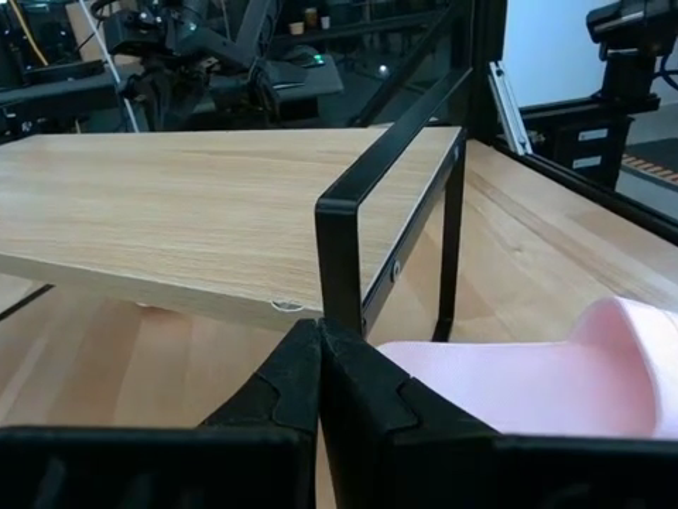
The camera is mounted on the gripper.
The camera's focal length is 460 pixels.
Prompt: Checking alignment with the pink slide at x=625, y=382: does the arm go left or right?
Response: right

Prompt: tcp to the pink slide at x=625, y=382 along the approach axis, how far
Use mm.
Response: 100 millimeters

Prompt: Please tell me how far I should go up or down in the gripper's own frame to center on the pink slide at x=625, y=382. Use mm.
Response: down by 82 millimeters

